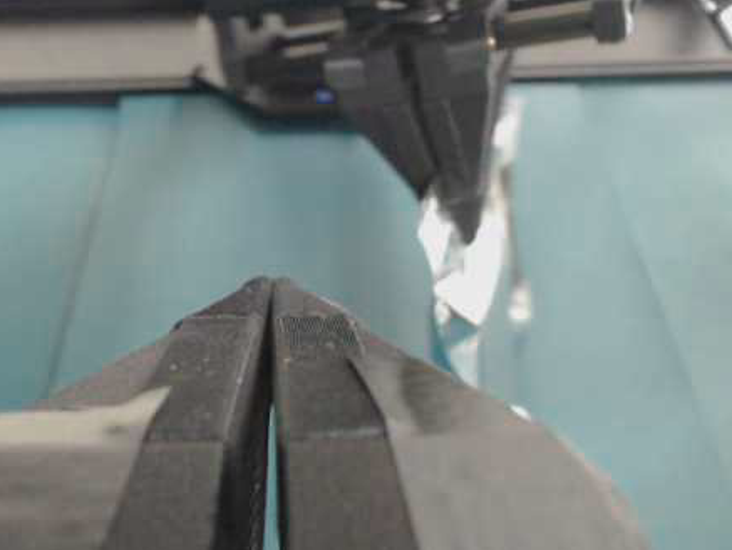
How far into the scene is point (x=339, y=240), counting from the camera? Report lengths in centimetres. 66.5
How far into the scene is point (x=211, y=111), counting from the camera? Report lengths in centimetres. 79.0
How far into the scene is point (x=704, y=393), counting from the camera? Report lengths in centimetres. 56.6
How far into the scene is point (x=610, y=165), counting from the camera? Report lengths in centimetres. 73.4
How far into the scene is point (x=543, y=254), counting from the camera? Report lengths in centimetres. 65.6
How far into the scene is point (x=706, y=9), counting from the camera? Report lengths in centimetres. 90.8
